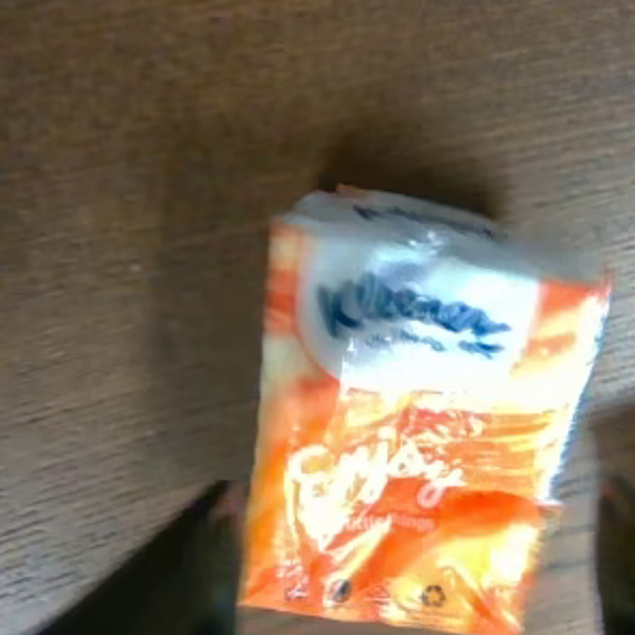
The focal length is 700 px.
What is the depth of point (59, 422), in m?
0.14
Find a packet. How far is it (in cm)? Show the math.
Position in the image: (433, 321)
Endpoints: (261, 394), (568, 430)
Apparent size = sqrt((568 - 261)^2 + (430 - 394)^2) = 309 px
Real size: about 5.2 cm
Distance from the camera = focal length * real size / apparent size = 700 * 5.2 / 309 = 11.8 cm
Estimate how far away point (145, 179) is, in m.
0.12
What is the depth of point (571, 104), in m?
0.13
